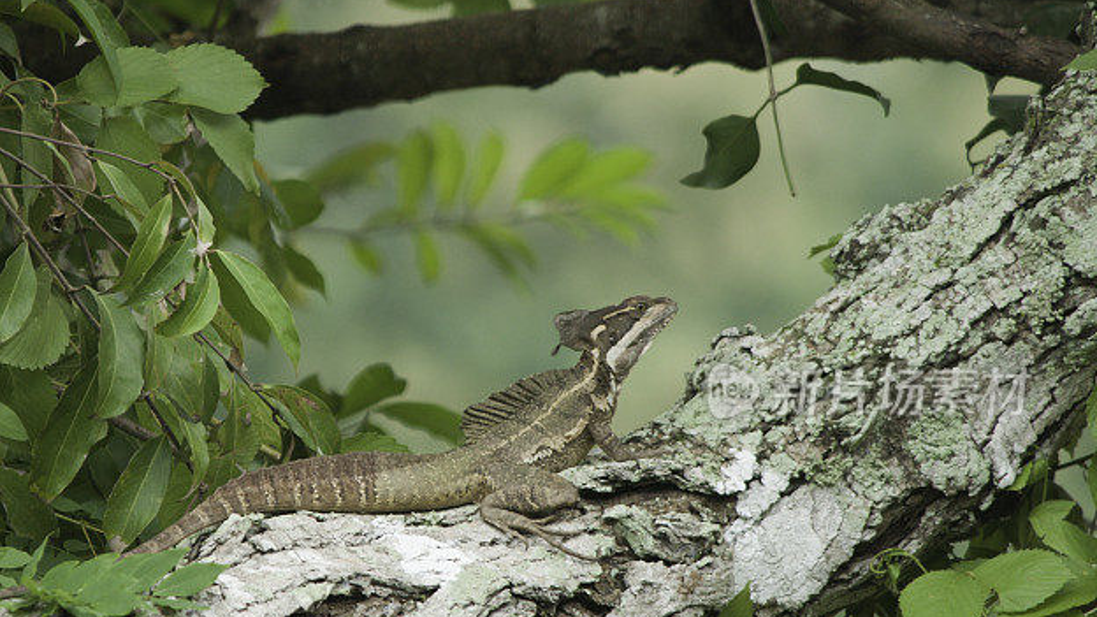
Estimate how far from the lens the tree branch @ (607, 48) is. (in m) 1.124
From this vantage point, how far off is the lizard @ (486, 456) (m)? 0.959
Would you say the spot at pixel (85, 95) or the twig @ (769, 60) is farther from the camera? twig @ (769, 60)
